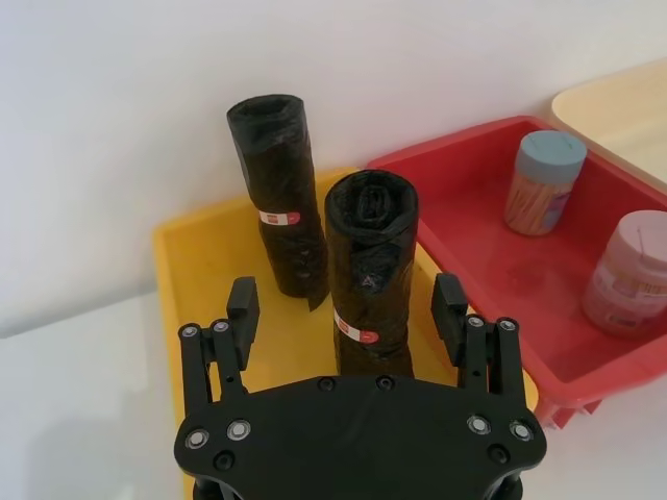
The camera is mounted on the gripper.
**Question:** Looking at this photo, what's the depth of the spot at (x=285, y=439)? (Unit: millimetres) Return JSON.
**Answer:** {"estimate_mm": 101}

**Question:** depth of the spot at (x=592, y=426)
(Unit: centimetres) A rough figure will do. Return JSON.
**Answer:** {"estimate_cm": 26}

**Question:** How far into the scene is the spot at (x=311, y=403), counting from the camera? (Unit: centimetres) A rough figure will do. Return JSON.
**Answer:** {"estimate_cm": 11}

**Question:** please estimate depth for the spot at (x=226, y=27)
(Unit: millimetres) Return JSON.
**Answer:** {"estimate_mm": 262}

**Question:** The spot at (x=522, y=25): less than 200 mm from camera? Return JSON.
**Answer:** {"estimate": false}

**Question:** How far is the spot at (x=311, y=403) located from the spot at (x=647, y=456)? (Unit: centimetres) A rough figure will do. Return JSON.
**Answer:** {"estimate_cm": 26}

